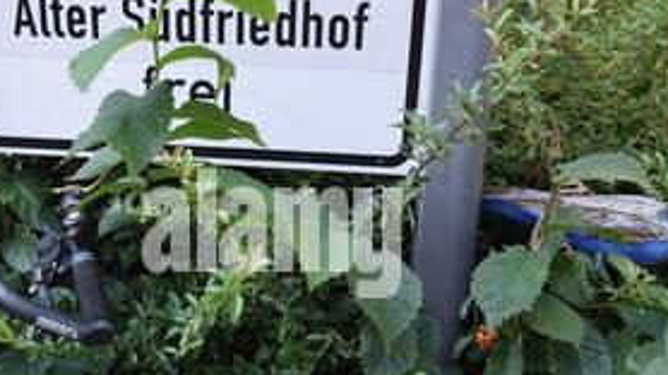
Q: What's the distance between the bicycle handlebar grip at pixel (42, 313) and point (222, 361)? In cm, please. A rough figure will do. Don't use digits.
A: Twenty-one centimetres.
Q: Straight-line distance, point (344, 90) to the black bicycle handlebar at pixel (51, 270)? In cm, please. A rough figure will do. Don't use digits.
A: Thirty-two centimetres.
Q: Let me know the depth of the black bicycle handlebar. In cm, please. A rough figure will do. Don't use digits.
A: One hundred thirty-three centimetres.
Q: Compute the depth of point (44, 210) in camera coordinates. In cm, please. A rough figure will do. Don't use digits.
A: One hundred forty-one centimetres.
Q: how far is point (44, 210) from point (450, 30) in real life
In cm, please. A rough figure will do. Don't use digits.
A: Forty-three centimetres.
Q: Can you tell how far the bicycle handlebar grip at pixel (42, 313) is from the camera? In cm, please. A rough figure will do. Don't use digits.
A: One hundred twenty-four centimetres.
